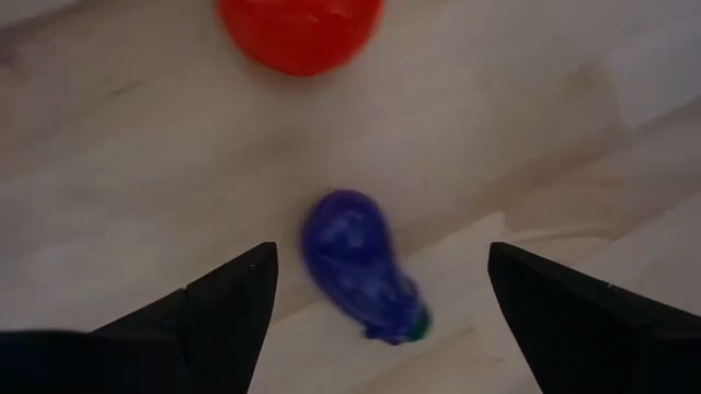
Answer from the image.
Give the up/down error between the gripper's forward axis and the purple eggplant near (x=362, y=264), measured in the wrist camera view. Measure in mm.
down 9 mm
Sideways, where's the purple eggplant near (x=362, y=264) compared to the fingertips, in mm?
left 7 mm
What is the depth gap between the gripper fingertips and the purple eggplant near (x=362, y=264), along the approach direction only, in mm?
about 15 mm
